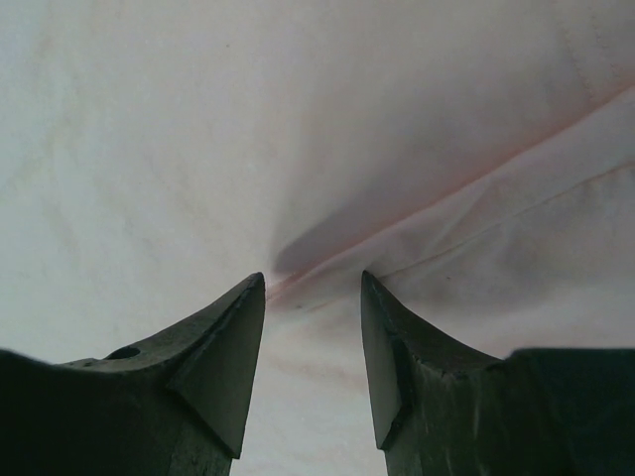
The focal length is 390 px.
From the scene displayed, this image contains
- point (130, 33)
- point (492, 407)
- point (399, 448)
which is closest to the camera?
point (492, 407)

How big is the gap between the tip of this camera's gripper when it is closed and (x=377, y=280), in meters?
0.025

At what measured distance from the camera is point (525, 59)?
11.0cm

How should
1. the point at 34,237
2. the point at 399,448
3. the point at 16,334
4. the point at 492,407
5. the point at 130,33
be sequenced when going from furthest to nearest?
1. the point at 16,334
2. the point at 34,237
3. the point at 130,33
4. the point at 399,448
5. the point at 492,407

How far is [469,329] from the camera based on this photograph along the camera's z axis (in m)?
0.147

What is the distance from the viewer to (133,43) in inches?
5.30

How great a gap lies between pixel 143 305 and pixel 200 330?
113 mm

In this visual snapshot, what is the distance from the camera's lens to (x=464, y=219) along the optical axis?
0.132 meters

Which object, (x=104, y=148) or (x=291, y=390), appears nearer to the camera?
(x=104, y=148)

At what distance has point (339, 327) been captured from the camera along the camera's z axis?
0.163m

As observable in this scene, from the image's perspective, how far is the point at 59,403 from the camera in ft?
0.137

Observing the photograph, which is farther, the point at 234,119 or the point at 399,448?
the point at 234,119

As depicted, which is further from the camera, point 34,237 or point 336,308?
point 34,237

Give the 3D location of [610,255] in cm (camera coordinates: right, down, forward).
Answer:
(9.3, 0.6, 12.5)

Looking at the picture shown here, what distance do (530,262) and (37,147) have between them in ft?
0.654

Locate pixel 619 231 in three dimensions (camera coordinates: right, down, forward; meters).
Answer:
(0.093, -0.001, 0.122)

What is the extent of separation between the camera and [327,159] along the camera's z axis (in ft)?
0.444

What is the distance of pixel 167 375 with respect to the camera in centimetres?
6.2

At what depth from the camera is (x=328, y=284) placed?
156mm

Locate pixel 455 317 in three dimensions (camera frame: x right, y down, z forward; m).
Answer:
(0.049, 0.031, 0.147)

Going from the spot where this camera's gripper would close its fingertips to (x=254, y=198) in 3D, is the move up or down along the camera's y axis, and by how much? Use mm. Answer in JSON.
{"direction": "up", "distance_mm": 32}

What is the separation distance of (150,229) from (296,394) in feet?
0.332

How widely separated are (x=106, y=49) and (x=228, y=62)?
4.7 cm

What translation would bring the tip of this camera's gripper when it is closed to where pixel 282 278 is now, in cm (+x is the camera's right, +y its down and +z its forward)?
(-1.2, -0.1, 1.1)

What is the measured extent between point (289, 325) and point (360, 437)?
7.0 cm

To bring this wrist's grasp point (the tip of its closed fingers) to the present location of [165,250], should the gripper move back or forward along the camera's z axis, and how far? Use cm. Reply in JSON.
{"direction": "forward", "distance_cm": 2.0}
